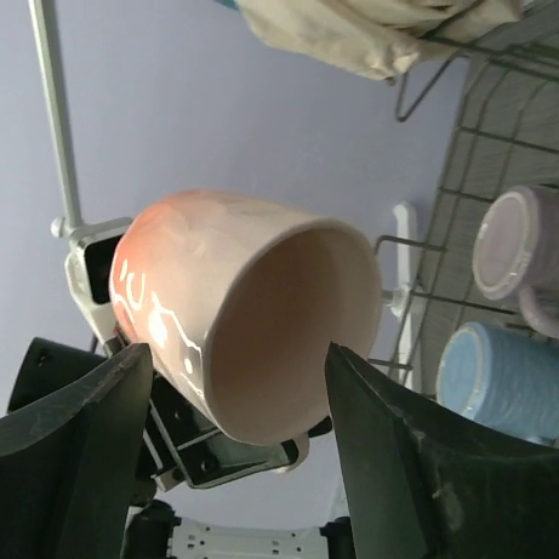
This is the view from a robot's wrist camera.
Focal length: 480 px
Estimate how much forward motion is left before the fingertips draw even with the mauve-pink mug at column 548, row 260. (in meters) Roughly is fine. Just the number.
0.18
